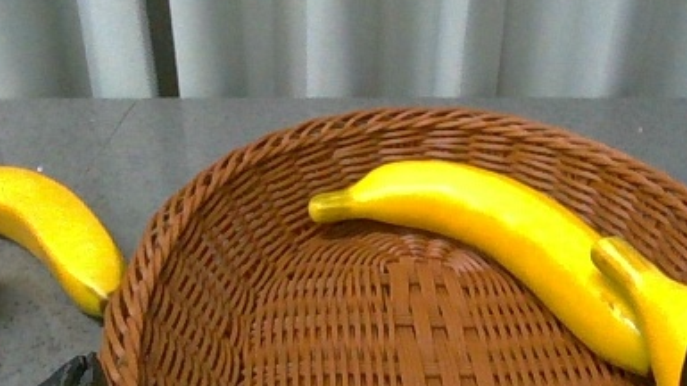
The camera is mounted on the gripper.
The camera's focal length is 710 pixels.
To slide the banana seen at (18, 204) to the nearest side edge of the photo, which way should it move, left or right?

left

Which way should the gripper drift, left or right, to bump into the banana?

left

